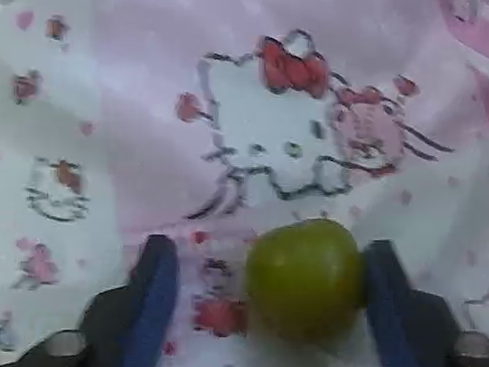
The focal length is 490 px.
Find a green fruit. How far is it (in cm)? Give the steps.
Position in the image: (306, 268)
Opposite edges: (303, 221), (303, 340)
Apparent span = 340 - 221 = 119 px
Real span: about 2.9 cm
Distance from the camera = focal length * real span / apparent span = 490 * 2.9 / 119 = 11.9 cm
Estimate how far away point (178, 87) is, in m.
0.140
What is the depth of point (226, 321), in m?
0.125
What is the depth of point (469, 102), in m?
0.153
